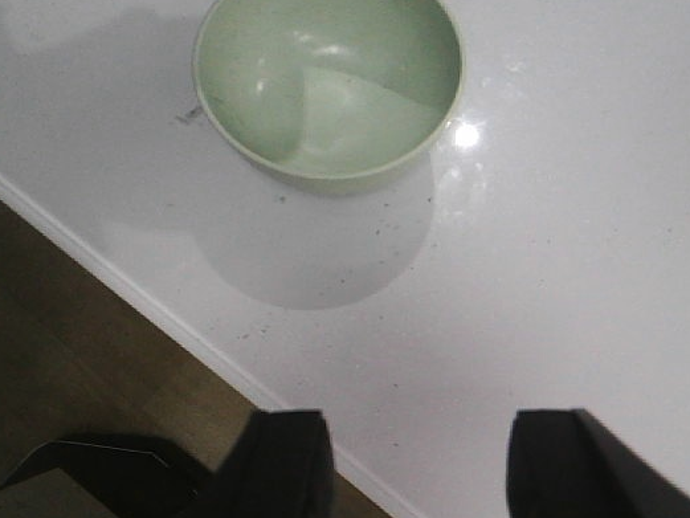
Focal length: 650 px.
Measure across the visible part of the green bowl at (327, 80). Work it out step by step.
Real size ≈ 12.8 cm
Opposite edges: (195, 80), (461, 80)
Size in pixels = 461 - 195 = 266 px
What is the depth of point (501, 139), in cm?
38.3
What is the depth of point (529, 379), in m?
0.338
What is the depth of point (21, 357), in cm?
104.0
